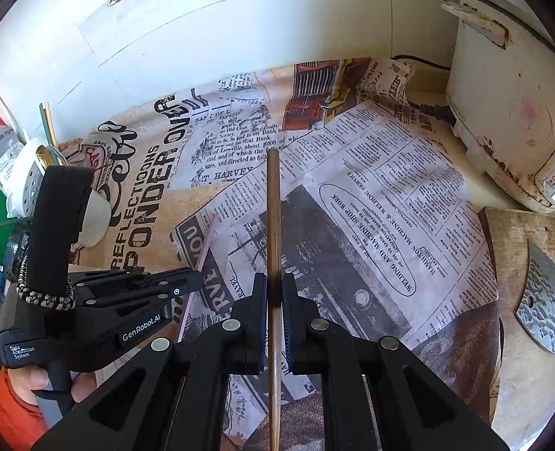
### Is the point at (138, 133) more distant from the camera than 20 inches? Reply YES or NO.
NO

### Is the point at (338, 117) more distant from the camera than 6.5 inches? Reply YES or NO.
YES

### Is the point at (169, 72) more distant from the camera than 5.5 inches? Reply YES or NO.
YES

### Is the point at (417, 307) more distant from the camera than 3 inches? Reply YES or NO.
YES

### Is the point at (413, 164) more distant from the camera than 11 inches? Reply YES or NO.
NO

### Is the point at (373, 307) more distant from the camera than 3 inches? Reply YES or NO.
YES

